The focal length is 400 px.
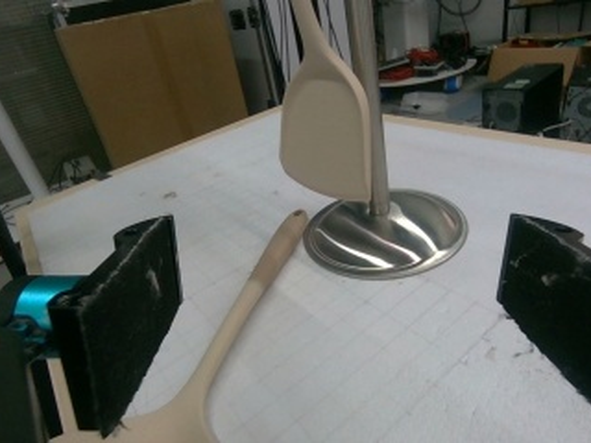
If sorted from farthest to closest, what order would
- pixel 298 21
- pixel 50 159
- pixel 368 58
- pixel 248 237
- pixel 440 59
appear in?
1. pixel 440 59
2. pixel 50 159
3. pixel 248 237
4. pixel 368 58
5. pixel 298 21

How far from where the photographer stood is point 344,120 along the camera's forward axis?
275mm

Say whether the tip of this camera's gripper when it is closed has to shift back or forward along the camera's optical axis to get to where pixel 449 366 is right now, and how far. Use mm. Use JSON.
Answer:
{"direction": "forward", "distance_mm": 125}

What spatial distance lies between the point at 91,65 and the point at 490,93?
1679mm

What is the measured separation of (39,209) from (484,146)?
632 mm

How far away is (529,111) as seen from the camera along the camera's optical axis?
5.101 feet

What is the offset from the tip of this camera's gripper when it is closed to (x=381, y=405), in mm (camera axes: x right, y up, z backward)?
(39, -97, -113)

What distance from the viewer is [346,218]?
1.281 feet

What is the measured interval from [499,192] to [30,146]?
2627 mm

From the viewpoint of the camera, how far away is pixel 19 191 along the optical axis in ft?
7.898

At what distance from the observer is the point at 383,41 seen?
303.6 cm

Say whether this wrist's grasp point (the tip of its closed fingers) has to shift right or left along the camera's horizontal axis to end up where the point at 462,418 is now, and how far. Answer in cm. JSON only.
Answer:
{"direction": "right", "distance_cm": 7.9}

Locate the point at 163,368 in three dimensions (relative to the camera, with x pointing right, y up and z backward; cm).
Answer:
(-9.3, -10.3, -28.2)

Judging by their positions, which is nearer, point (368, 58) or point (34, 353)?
point (34, 353)

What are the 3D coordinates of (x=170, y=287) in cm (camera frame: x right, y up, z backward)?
(-2.8, -1.5, -9.2)

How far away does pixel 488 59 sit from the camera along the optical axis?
2890 mm

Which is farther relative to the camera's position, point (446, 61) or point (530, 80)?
point (446, 61)

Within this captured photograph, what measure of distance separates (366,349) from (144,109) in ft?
6.268

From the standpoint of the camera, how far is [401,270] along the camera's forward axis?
1.037 ft

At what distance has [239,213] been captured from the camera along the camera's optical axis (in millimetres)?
459

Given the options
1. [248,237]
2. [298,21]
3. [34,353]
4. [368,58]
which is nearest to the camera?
[34,353]

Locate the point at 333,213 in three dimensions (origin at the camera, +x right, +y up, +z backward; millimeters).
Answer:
(38, 8, -404)

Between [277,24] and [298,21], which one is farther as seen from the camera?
[277,24]

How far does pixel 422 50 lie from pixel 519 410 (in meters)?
3.095

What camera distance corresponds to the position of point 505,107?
61.76 inches

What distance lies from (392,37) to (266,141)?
106.67 inches

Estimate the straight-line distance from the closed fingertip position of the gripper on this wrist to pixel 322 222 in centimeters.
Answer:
28.4
